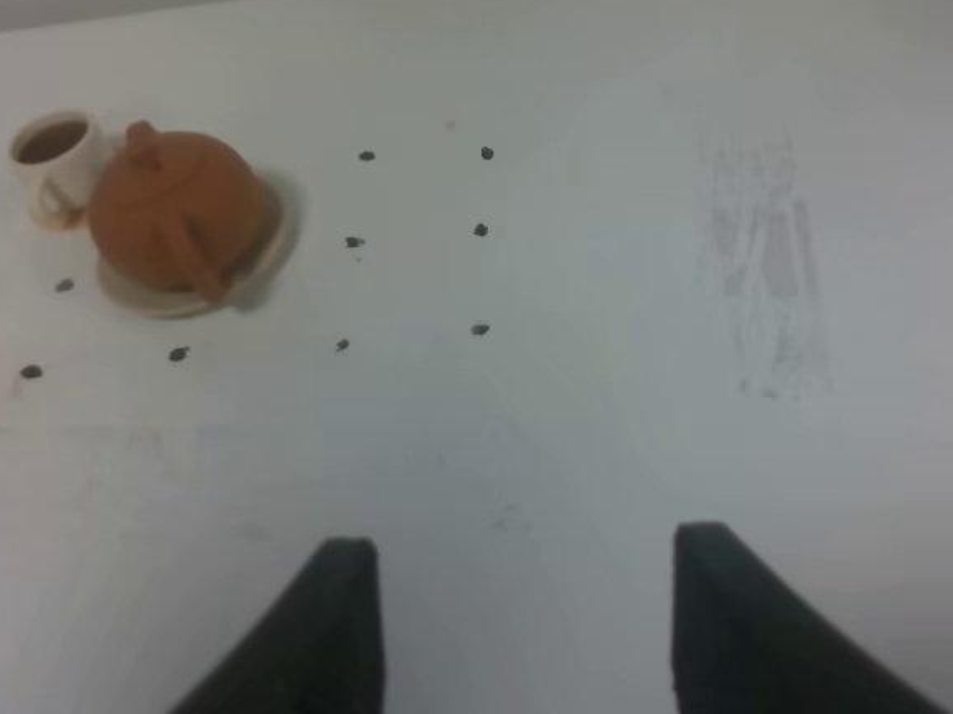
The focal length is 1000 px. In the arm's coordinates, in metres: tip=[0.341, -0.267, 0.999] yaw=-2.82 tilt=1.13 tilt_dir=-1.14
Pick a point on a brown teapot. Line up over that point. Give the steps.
Brown teapot: at (178, 203)
Where the gripper would land: below the image
Gap right in the image ≈ -0.189 m
Gap up in the image ≈ 0.318 m
Image right, in the arm's axes = (cos(yaw), sin(yaw)) = (cos(-2.82), sin(-2.82)) = (-0.949, -0.316)
Image up, in the arm's axes = (-sin(yaw), cos(yaw)) = (0.316, -0.949)
Move = gap right × image right + gap up × image up = -0.189 × (-0.949, -0.316) + 0.318 × (0.316, -0.949) = (0.280, -0.242) m
Target = tip + move = (0.341, -0.267) + (0.280, -0.242) = (0.621, -0.509) m
Distance to move = √(0.280² + (-0.242)²) = 0.370 m
Lined up already (within 0.02 m)? 0.370 ≥ 0.02, so no
